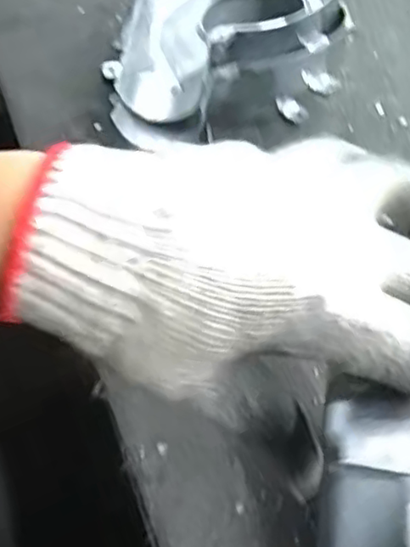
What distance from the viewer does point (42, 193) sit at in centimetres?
22.8

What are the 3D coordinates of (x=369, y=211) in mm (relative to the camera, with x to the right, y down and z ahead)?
(61, -23, 242)

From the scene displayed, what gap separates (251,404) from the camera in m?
0.243

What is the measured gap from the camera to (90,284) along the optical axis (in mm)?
220

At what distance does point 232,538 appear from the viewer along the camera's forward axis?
0.348 metres

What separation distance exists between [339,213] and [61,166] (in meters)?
0.101

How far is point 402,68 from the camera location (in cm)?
55.6

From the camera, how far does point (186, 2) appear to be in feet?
1.754

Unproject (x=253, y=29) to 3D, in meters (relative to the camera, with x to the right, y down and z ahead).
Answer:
(0.033, -0.168, 0.447)

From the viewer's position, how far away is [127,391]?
1.265 ft

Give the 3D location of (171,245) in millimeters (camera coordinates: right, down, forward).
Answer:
(-11, -9, 215)

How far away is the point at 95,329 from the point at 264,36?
0.293m

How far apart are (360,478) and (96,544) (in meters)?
0.472

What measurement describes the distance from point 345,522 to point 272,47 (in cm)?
32.1

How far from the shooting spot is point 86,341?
0.232m

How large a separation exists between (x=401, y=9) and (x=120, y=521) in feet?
1.788

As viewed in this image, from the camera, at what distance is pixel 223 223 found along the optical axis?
22.4 centimetres
